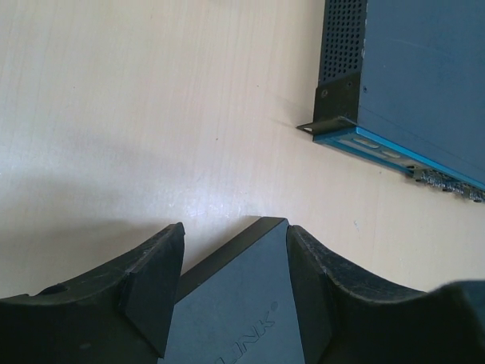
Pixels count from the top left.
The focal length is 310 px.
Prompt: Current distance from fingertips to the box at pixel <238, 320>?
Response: Right now, the box at pixel <238, 320> is 63 mm from the gripper tips.

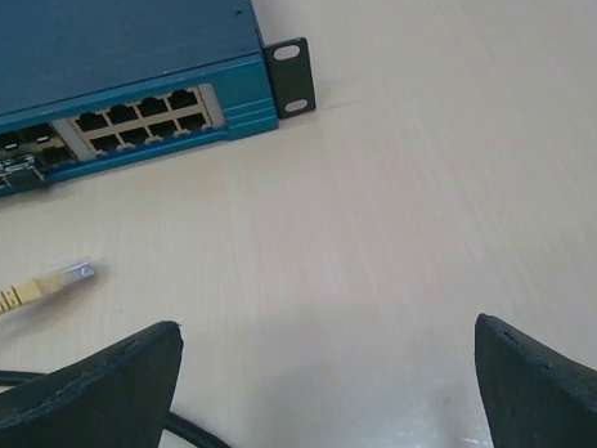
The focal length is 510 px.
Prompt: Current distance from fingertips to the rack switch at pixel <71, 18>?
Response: Right now, the rack switch at pixel <71, 18> is 205 mm from the gripper tips.

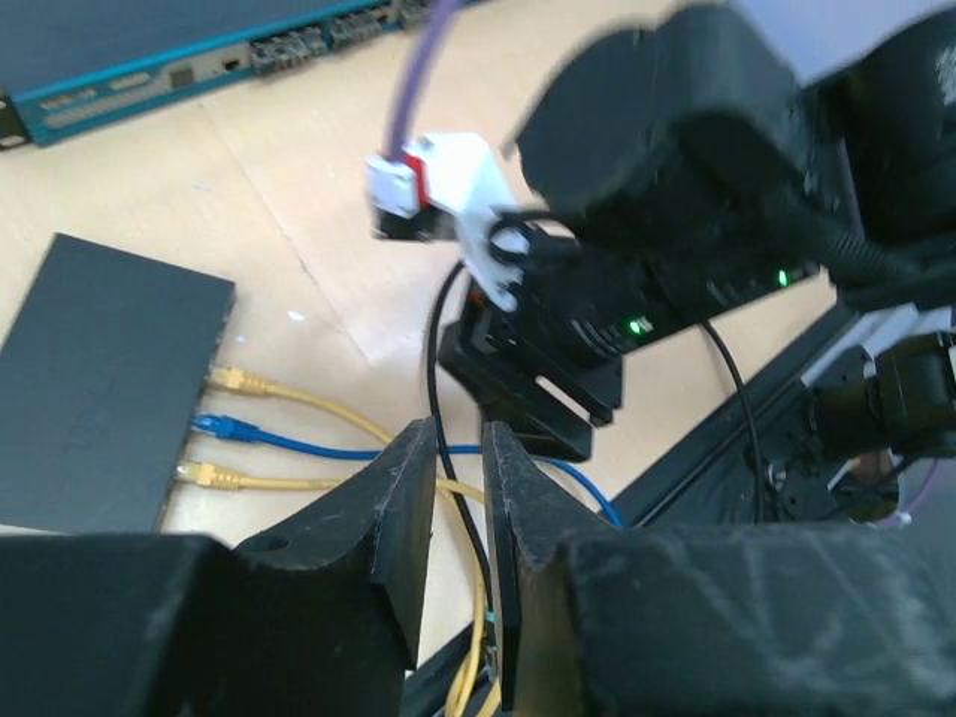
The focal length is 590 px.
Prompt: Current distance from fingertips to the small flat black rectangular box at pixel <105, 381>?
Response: Right now, the small flat black rectangular box at pixel <105, 381> is 260 mm from the gripper tips.

